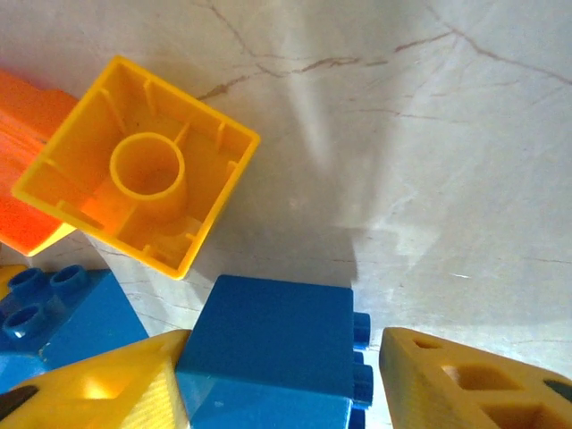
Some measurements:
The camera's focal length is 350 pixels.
If a sheet were pulled sideways across the picture so it covered the blue brick @ column 268, row 344 before the upturned yellow brick @ column 135, row 197, which side would it come from, left or right?
Right
If this photo were rotated 180 degrees, would the upturned yellow brick @ column 135, row 197 end up left of centre?
No
